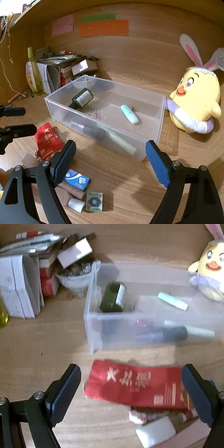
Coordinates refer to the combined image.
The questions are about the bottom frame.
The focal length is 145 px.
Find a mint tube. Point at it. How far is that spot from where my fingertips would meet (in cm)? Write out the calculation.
Where the fingertips would meet: at (130, 364), depth ≈ 13.1 cm
Mint tube: at (172, 301), depth ≈ 31.1 cm
Forward = object depth − fingertip depth = 31.1 − 13.1 = 18.0 cm
Right of the fingertips ≈ 9.3 cm
Down from the fingertips ≈ -9.2 cm
Straight-line distance = √(forward² + right² + down²) = √(18.0² + 9.3² + (-9.2)²) = 22.3 cm
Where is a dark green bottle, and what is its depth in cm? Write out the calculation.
Pixel: (114, 297)
Edges: (102, 296), (124, 298)
Size in pixels = √((124 − 102)² + (298 − 296)²) = 22 px
True size ≈ 3.7 cm
Distance from the camera = focal length × true size ÷ size in pixels = 145 × 3.7 ÷ 22 = 24.4 cm
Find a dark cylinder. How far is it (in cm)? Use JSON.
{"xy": [160, 335], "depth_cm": 21.2}
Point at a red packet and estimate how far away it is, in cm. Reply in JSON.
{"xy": [136, 387], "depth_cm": 16.8}
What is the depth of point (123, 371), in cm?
18.0
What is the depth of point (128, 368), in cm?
18.3
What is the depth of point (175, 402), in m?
0.14
